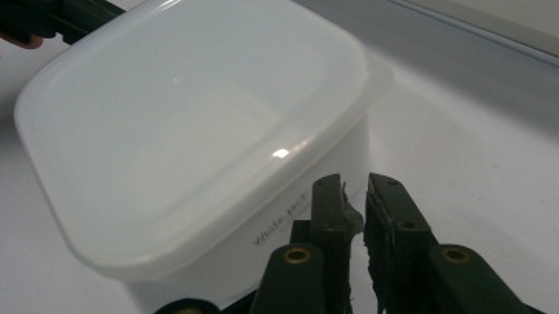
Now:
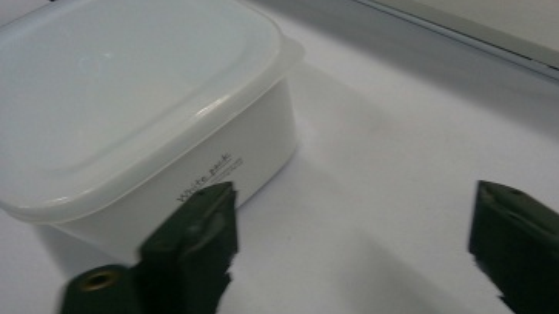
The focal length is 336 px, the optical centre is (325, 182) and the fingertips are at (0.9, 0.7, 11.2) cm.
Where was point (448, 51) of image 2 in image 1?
[539, 76]
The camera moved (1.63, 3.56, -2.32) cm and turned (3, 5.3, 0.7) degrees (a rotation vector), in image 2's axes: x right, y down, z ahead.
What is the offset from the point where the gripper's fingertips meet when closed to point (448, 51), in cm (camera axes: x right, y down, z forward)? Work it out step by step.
Match in image 1: (539, 76)
Lens distortion: small
With the camera's turn undone = (539, 76) rotated by (-3, -5.3, -0.7) degrees = (494, 98)
Disparity in y = 98 - 51 = 47 px
Pixels from centre = 98 - 182 = -84 px
Depth = (focal length * move down - pixels from centre * move ahead) / disparity = (336 * 3.56 - (-84) * (-2.32)) / 47 = (1196.16 - 194.88) / 47 = 1001.28 / 47 = 21.3 cm
Right of the camera = (x - centre x) * depth / focal length = (448 - 325) * 21.3 / 336 = 7.8 cm
Down from the camera = (y - centre y) * depth / focal length = (51 - 182) * 21.3 / 336 = -8.3 cm
Offset = (right, down, depth) - fingertips = (7.8, -8.3, 21.3) - (0.9, 0.7, 11.2) = (6.9, -9.0, 10.1) cm
Between the fingers? no
